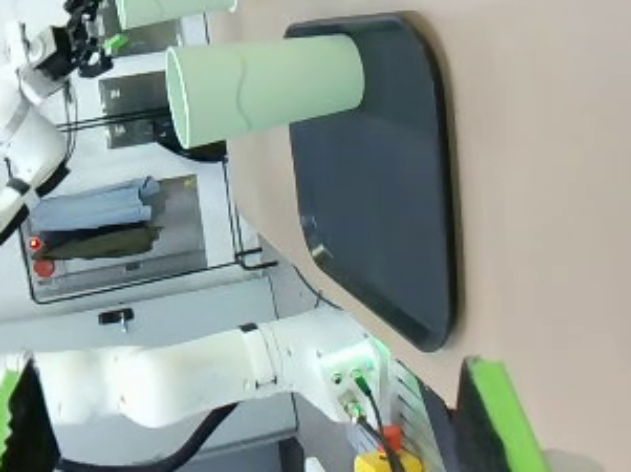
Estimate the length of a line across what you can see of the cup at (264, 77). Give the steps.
Actual size ≈ 7.1 cm
Edges: (257, 42), (274, 126)
Apparent size = √((274 − 257)² + (126 − 42)²) = 86 px
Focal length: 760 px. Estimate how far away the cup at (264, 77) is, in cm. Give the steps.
Distance from the camera = focal length × actual size ÷ apparent size = 760 × 7.1 ÷ 86 = 62.7 cm
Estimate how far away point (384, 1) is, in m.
0.581
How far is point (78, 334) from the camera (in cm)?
443.5
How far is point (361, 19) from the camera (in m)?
0.599
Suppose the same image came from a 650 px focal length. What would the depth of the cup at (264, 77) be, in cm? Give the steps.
Distance from the camera = focal length × actual size ÷ apparent size = 650 × 7.1 ÷ 86 = 53.7 cm
